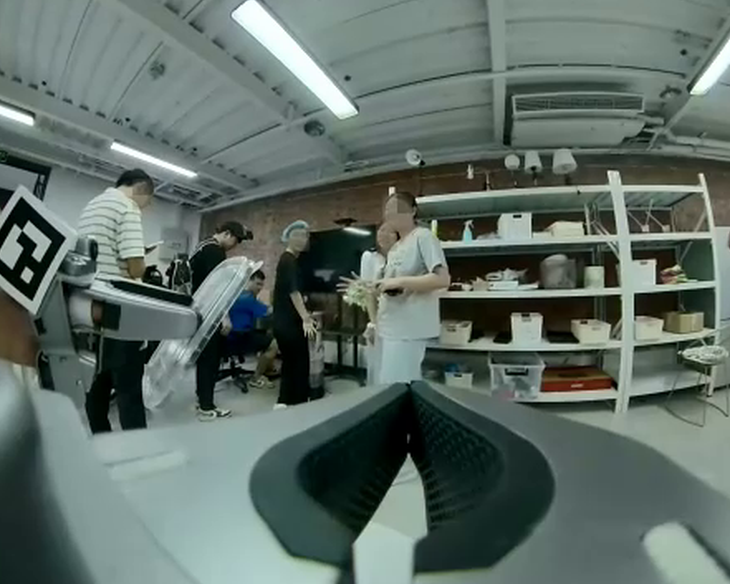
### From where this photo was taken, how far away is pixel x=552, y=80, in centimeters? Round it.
132

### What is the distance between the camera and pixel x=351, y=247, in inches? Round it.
103

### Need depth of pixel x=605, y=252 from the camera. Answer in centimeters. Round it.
172

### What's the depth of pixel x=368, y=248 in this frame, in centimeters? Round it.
252

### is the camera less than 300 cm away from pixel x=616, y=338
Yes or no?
Yes

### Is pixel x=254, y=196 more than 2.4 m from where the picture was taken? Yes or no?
Yes

